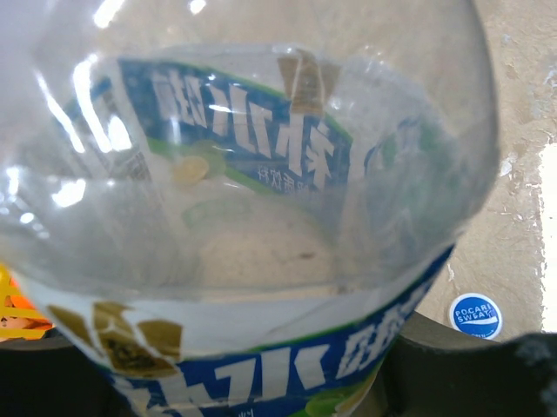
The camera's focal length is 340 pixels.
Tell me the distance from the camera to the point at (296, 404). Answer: Roughly 65mm from the viewpoint.
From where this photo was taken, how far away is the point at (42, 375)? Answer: The point at (42, 375) sits about 56mm away.
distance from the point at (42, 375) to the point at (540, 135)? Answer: The distance is about 293mm.
